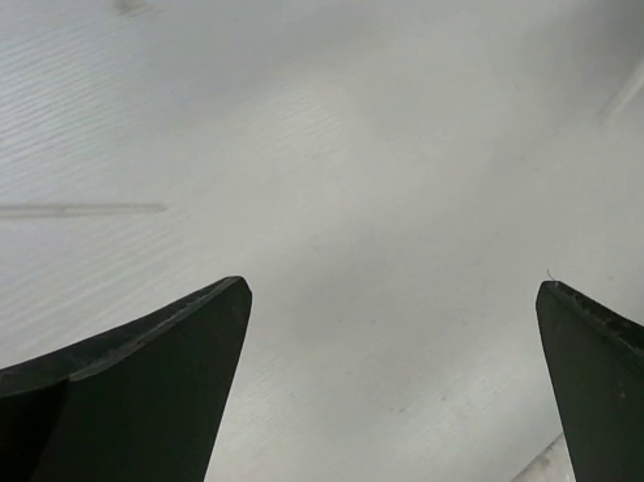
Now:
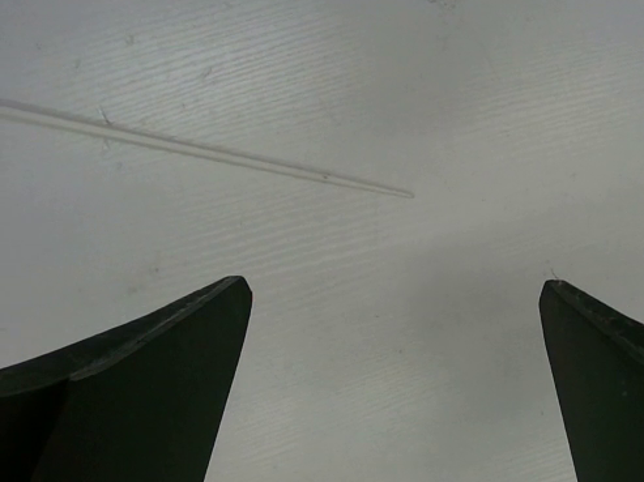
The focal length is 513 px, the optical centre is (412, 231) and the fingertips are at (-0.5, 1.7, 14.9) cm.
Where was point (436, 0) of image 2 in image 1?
[135, 15]
